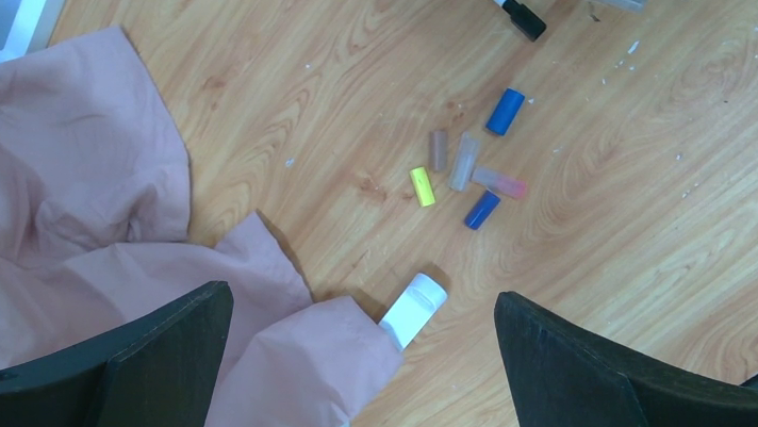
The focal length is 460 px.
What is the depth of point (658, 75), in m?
0.30
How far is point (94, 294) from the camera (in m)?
0.41
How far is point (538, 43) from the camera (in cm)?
32.3
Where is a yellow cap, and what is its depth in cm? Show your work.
Pixel: (418, 174)
Edges: (416, 169), (428, 204)
Apparent size = √((428 - 416)² + (204 - 169)²) = 37 px
Real size ≈ 2.9 cm
Depth = focal length · real size / apparent size = 460 · 2.9 / 37 = 36.1 cm
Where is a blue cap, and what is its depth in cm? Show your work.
Pixel: (488, 202)
Edges: (469, 227), (494, 194)
Apparent size = √((494 - 469)² + (227 - 194)²) = 41 px
Real size ≈ 3.1 cm
Depth = focal length · real size / apparent size = 460 · 3.1 / 41 = 34.8 cm
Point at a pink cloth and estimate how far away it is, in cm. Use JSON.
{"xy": [48, 184], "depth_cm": 47.6}
